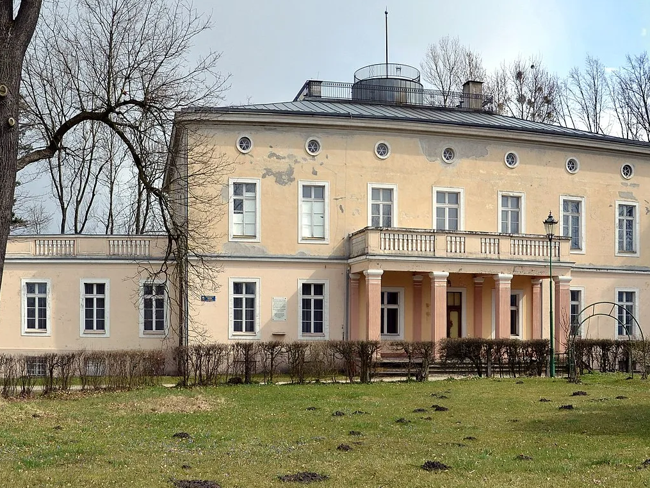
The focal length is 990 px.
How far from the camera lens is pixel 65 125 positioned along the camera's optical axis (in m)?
18.1

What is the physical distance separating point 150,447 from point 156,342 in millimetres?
18380

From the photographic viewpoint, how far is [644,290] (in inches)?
1309

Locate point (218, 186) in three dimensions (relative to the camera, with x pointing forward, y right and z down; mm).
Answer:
(29855, -3119, -1694)

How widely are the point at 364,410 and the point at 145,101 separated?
705cm

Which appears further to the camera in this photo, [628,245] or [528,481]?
[628,245]

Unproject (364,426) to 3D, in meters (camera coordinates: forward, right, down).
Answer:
(14.30, 0.58, 2.63)

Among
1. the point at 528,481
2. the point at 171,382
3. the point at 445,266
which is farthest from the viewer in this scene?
the point at 445,266

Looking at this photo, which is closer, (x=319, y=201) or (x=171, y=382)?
(x=171, y=382)

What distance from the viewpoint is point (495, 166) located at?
104 ft

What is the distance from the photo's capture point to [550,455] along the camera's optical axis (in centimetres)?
1081

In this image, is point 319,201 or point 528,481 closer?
point 528,481

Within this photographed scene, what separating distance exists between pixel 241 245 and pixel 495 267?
768cm

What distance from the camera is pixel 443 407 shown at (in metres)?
17.1

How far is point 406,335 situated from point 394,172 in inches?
204

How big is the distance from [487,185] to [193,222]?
945 centimetres

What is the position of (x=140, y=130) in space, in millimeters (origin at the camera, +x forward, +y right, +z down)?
(19354, -3486, -2165)

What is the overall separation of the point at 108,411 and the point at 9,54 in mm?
6036

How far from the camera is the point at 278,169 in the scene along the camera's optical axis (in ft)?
99.2

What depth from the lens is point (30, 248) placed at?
30.5 metres

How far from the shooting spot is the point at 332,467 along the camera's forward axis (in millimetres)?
10353

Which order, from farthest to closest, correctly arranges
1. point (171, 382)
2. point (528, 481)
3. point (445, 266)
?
point (445, 266) → point (171, 382) → point (528, 481)

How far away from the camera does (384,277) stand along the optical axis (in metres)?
31.0
